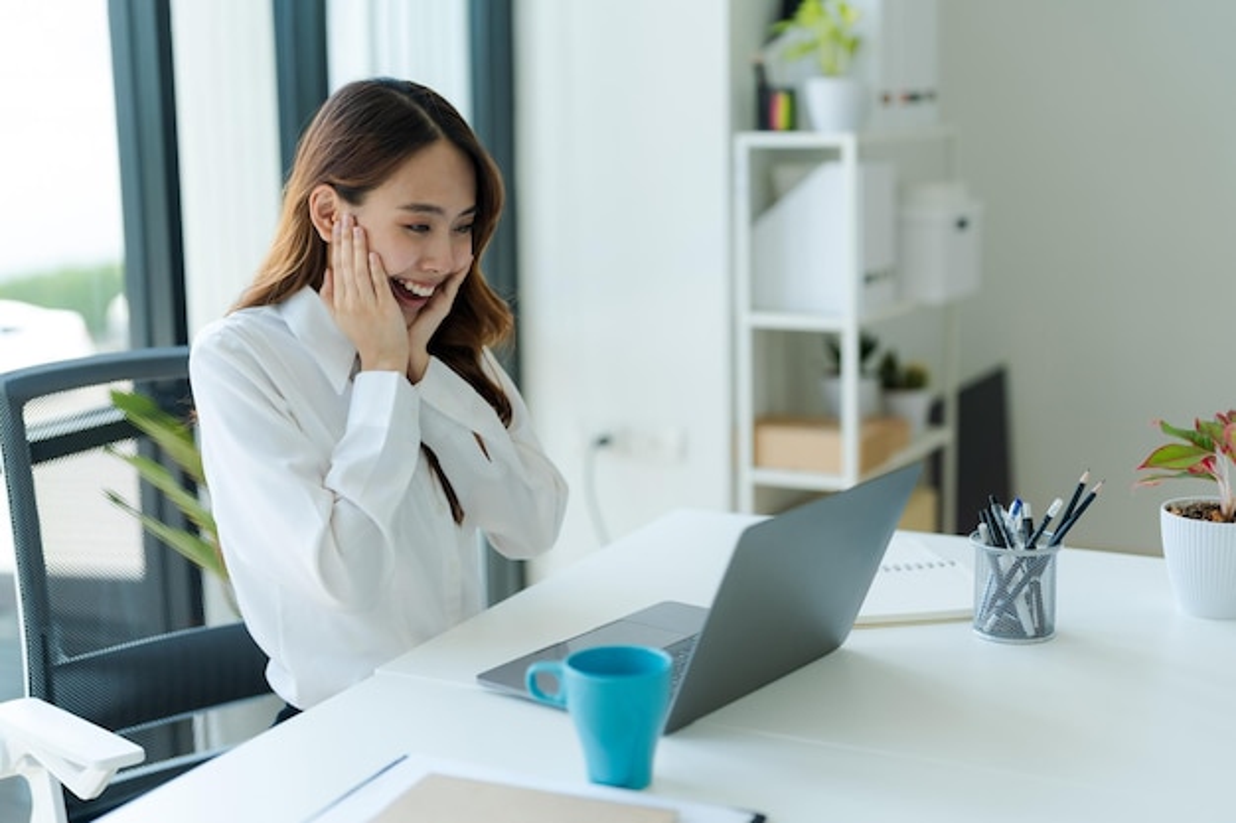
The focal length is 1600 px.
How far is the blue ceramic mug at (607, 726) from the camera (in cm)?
122.6
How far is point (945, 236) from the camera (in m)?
3.46
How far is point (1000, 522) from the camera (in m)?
1.60
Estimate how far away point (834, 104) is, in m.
3.17
